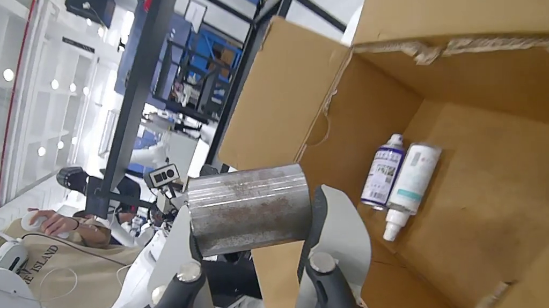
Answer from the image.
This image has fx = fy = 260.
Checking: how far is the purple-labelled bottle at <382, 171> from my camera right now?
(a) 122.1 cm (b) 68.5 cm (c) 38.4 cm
(c) 38.4 cm

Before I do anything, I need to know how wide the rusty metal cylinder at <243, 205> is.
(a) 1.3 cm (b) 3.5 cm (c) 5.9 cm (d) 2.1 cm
(b) 3.5 cm

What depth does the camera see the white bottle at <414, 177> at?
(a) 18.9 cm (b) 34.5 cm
(b) 34.5 cm

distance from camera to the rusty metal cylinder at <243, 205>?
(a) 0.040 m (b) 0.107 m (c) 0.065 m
(b) 0.107 m

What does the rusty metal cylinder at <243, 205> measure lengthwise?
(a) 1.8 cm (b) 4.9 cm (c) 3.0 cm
(b) 4.9 cm

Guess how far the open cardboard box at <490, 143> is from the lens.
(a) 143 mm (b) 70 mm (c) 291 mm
(c) 291 mm

